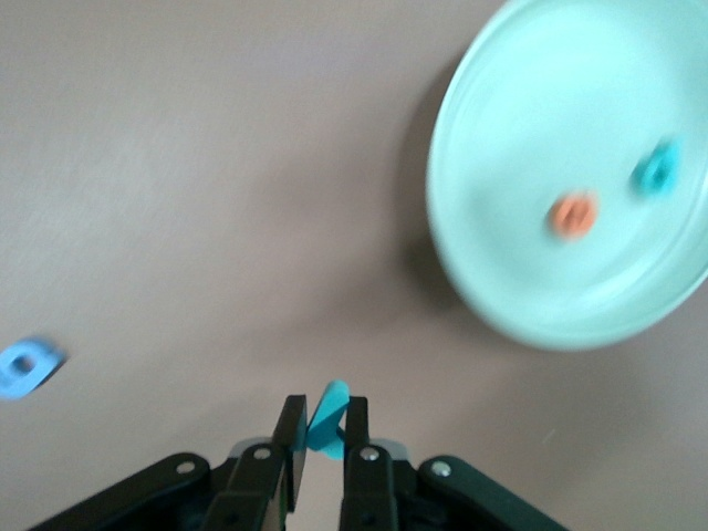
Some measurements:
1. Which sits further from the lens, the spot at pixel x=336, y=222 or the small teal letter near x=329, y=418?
I think the spot at pixel x=336, y=222.
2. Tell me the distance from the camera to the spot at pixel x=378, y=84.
Approximately 9.0 inches.
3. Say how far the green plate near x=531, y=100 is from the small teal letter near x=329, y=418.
~7.9 inches
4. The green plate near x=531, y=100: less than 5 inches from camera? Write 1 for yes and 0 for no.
0
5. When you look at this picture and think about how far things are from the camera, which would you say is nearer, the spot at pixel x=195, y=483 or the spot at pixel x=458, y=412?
Going with the spot at pixel x=195, y=483.
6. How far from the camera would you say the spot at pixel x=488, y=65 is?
Around 8.8 inches.
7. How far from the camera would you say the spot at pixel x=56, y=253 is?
I'd say 8.7 inches.
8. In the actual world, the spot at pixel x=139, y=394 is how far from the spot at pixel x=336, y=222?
It's about 5.9 inches.
